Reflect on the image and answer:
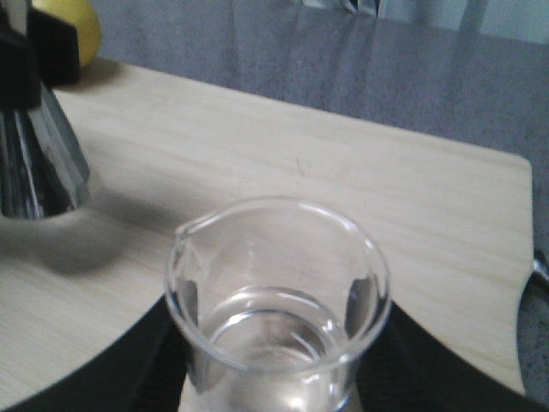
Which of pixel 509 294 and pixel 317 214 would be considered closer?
pixel 317 214

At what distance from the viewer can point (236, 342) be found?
0.129 metres

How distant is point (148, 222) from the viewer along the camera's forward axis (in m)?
0.207

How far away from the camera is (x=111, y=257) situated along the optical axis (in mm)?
189

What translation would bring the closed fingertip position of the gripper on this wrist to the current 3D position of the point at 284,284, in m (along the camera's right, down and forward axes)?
(0.001, -0.004, 0.014)

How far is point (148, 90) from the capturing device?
0.331 metres

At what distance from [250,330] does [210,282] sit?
26 millimetres

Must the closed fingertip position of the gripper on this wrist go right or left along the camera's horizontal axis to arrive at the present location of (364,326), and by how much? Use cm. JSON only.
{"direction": "right", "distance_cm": 1.9}

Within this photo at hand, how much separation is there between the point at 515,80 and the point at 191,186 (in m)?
0.355

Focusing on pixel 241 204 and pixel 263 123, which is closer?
pixel 241 204

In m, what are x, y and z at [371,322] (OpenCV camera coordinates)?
(0.021, 0.028, 0.094)

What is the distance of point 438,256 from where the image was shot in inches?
7.59

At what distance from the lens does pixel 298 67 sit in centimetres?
43.3

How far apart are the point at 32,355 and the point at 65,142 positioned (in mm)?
79

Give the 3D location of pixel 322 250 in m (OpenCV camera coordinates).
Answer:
(0.012, 0.015, 0.115)

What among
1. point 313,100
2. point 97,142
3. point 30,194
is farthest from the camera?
point 313,100

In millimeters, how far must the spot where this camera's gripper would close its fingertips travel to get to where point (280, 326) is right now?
20

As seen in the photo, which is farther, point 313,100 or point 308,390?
point 313,100

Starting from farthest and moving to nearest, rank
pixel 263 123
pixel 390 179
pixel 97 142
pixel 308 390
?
pixel 263 123 > pixel 97 142 > pixel 390 179 > pixel 308 390

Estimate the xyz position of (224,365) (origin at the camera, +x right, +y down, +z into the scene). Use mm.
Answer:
(-10, 33, 82)

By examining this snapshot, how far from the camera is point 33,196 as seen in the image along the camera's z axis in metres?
0.161

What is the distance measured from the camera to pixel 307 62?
1.458 ft

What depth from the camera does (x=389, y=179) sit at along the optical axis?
9.49 inches

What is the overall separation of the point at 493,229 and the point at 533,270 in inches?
1.06

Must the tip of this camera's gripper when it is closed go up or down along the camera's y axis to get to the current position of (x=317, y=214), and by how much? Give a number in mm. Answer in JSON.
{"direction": "up", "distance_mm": 27}

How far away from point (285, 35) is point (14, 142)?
41.4 cm

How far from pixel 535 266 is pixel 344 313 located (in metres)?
0.116
